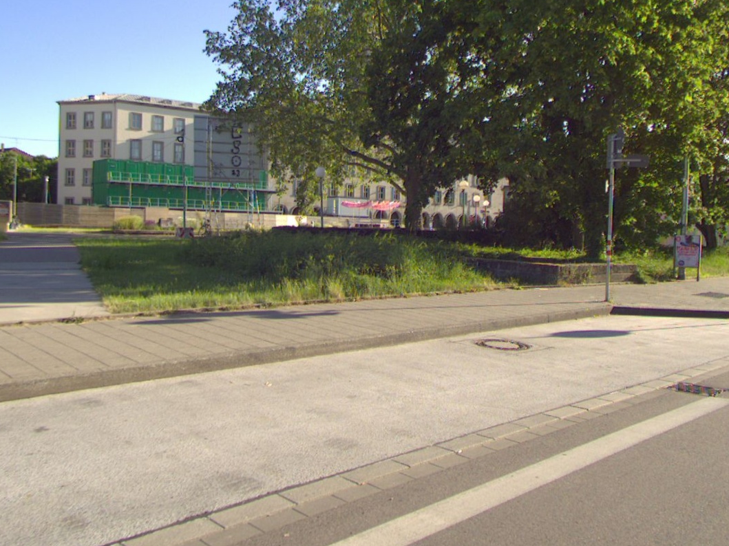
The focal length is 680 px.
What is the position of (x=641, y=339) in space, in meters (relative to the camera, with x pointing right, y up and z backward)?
(3.94, -0.90, -10.22)

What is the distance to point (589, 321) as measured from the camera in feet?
38.9

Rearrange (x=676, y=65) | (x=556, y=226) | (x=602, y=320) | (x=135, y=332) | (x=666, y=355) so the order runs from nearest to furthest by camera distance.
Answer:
1. (x=135, y=332)
2. (x=666, y=355)
3. (x=602, y=320)
4. (x=676, y=65)
5. (x=556, y=226)

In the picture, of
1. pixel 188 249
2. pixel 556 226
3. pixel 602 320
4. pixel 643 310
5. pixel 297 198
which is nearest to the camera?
pixel 602 320

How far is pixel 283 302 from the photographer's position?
10.9 meters

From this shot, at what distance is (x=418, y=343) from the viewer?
8985 mm

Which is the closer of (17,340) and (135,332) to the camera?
(17,340)

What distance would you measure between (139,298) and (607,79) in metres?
12.2

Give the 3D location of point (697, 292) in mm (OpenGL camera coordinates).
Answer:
(7313, -394, -15865)

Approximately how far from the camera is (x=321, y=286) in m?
12.4

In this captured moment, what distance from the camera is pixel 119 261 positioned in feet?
53.8

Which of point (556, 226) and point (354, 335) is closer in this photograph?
point (354, 335)

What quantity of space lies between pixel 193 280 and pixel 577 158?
13.8 m

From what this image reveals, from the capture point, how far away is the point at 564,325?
37.0 feet

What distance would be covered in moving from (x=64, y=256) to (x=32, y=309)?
1013 centimetres

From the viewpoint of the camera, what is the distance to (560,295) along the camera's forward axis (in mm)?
14176

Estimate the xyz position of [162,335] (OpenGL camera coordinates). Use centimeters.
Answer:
(-234, -69, -779)

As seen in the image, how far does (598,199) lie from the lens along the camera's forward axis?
19.8 m

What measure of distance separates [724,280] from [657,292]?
5255 mm

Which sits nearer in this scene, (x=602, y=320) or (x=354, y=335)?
(x=354, y=335)

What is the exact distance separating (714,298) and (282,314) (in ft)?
32.9

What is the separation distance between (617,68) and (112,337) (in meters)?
13.9

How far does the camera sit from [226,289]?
11677 mm
